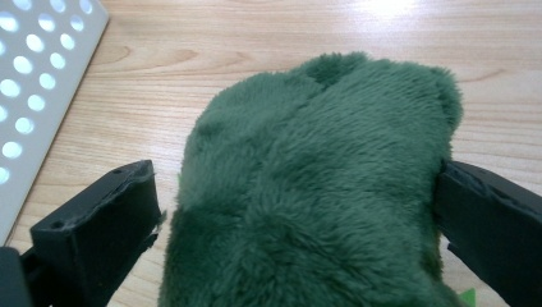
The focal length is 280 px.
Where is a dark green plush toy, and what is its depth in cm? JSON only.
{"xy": [303, 229], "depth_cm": 6.6}
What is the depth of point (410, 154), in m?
0.081
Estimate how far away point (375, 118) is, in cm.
8.3
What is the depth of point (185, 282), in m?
0.073
